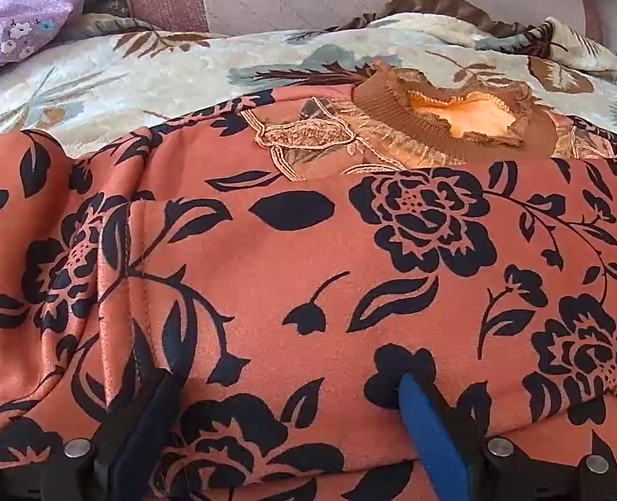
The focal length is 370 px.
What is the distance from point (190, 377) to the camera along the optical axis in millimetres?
111

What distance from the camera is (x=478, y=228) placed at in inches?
6.16

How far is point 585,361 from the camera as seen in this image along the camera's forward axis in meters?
0.12

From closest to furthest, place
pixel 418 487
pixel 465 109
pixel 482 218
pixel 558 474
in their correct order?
pixel 558 474
pixel 418 487
pixel 482 218
pixel 465 109

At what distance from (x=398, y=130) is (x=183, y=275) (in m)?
0.15

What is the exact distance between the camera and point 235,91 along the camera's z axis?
0.26 metres

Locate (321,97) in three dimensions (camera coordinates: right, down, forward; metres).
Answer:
(0.009, -0.094, 0.212)

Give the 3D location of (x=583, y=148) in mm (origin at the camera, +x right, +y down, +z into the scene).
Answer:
(215, -84, 221)

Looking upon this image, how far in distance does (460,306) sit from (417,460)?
0.06 metres

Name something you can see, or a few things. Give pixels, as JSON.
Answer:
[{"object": "small lilac garment", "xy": [6, 34]}]

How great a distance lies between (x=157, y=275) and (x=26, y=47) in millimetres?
387

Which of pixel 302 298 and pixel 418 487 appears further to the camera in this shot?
pixel 302 298

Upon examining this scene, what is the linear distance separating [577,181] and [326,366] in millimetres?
200

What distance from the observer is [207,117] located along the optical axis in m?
0.20

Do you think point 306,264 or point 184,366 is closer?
point 184,366

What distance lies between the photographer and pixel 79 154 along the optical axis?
0.19m

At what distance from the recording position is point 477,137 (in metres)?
0.20

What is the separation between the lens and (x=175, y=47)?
1.076ft
